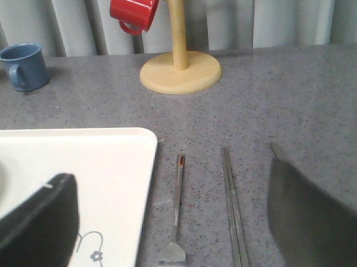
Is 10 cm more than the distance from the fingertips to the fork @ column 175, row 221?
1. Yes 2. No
2. No
